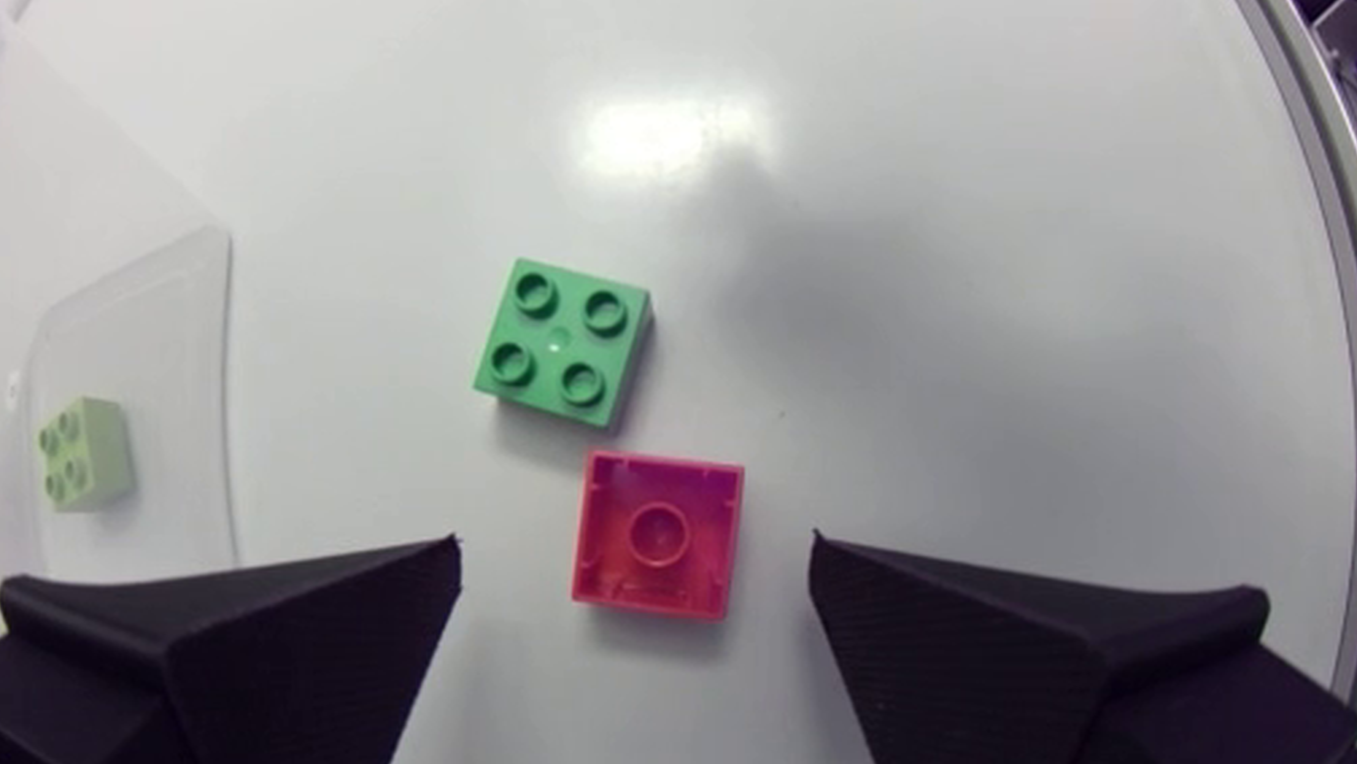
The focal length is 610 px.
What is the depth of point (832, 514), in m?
0.139
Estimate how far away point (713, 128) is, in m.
0.155
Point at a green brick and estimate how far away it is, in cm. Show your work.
Location: (565, 338)
Endpoints: (492, 321), (632, 362)
Apparent size = √((632 - 492)² + (362 - 321)²) = 146 px
Actual size ≈ 3.2 cm
Distance = focal length · actual size / apparent size = 610 · 3.2 / 146 = 13.4 cm
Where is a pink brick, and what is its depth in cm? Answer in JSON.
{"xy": [659, 527], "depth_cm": 12.4}
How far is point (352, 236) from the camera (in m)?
0.160
